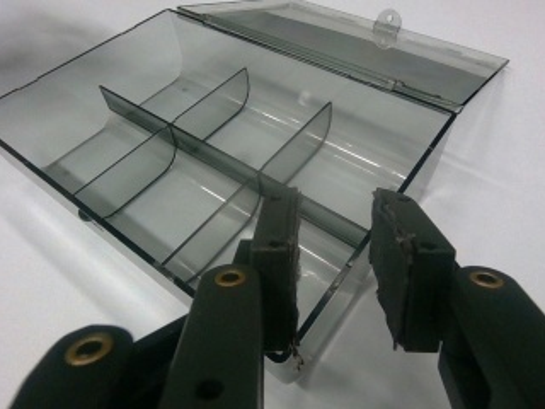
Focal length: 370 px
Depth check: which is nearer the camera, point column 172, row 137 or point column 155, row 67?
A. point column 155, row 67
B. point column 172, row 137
B
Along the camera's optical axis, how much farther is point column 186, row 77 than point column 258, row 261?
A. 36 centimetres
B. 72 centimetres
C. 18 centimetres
C
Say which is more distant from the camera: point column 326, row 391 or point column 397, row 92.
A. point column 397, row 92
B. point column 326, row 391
A
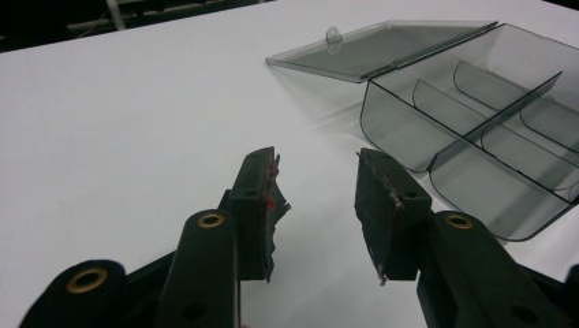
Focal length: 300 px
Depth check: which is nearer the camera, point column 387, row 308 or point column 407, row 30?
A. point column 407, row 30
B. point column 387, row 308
B
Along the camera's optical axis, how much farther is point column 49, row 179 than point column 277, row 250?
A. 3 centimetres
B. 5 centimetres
A
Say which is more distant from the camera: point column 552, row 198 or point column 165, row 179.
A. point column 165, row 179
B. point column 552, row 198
A
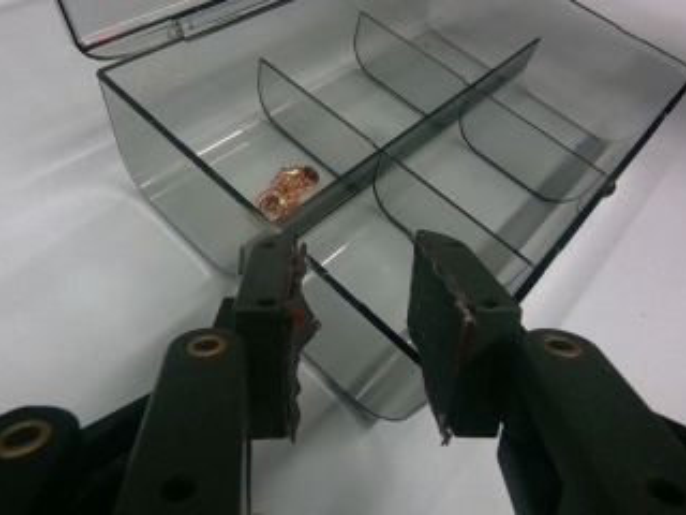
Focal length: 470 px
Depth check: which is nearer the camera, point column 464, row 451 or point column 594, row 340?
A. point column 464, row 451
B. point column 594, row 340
A
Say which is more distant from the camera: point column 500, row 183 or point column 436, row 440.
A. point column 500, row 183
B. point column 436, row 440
A
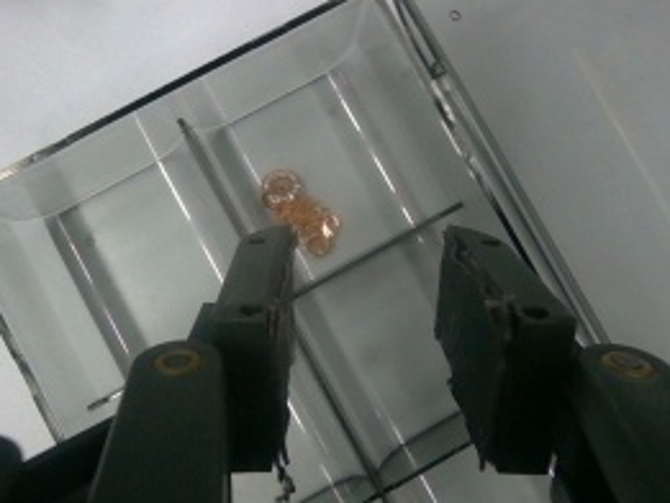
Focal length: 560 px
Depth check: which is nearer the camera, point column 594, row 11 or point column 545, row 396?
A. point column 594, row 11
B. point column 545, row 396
B
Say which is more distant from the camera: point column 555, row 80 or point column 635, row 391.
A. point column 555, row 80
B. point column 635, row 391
A
